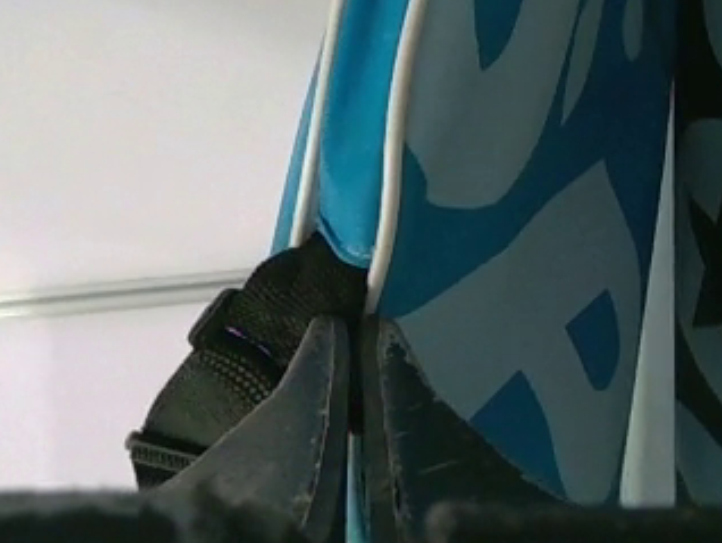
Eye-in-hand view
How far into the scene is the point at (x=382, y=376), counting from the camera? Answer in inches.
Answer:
4.4
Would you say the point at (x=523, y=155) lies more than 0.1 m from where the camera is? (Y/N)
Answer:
Y.
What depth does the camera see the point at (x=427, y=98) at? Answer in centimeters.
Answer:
14.9
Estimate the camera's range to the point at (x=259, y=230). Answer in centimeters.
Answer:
94.7
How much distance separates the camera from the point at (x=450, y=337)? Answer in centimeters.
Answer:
17.0
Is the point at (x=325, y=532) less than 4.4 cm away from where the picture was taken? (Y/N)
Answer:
N.
